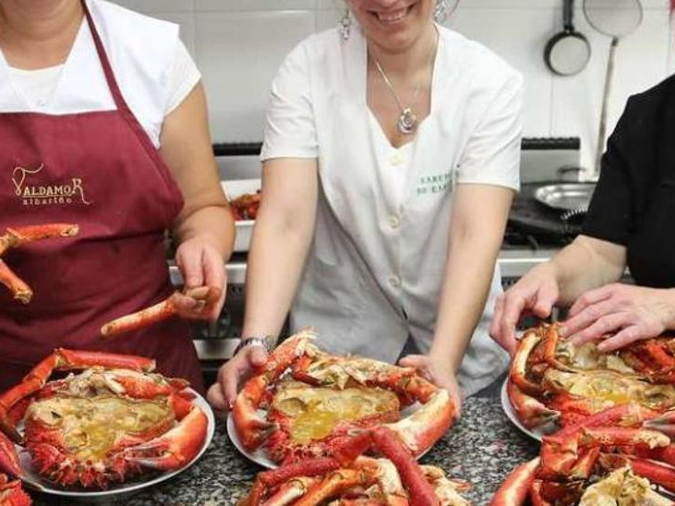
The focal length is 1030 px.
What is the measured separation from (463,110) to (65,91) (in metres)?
0.84

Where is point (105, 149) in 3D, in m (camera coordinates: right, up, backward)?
(-0.47, 0.21, -2.07)

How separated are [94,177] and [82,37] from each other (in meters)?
0.30

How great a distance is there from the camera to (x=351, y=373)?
1.72 meters

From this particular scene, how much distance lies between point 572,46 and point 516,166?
5.24ft

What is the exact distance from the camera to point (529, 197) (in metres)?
3.49

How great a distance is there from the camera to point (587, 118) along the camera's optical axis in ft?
12.3

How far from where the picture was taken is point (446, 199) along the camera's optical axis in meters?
2.30

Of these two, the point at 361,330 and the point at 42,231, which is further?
the point at 361,330

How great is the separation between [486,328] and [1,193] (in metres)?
1.15

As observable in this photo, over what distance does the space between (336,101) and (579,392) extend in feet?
2.98

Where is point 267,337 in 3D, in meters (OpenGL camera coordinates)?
(-0.14, -0.17, -2.02)

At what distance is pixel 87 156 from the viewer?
206cm

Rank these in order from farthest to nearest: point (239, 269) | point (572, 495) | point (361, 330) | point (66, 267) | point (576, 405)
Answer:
point (239, 269)
point (361, 330)
point (66, 267)
point (576, 405)
point (572, 495)

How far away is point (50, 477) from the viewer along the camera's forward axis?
4.95 feet

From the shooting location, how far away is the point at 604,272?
7.22ft

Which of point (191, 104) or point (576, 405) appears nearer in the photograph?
point (576, 405)

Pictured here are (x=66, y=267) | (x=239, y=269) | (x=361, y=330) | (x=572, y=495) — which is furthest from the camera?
(x=239, y=269)

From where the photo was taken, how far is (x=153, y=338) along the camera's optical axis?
2.16 metres

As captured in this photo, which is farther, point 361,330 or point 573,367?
point 361,330

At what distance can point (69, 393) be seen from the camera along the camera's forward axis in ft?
5.50

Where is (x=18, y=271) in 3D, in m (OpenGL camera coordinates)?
(-0.64, -0.04, -2.06)

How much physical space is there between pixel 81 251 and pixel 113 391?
0.47 meters
